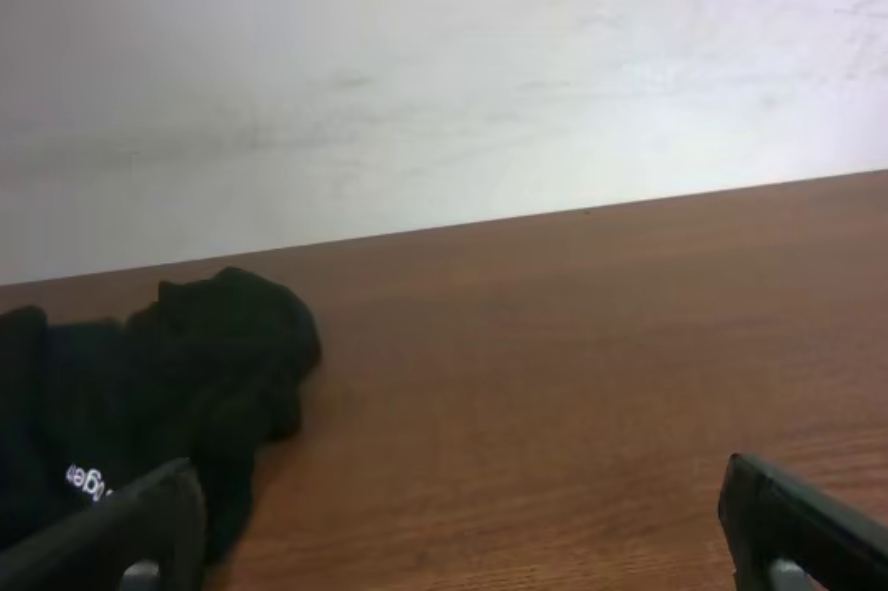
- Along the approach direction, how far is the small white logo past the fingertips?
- about 12.3 centimeters
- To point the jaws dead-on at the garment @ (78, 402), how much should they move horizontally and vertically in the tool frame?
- 20.6 centimeters left, 10.3 centimeters down
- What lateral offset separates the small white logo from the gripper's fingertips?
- 18.9 centimeters left
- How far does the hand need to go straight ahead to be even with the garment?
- about 15.7 centimeters
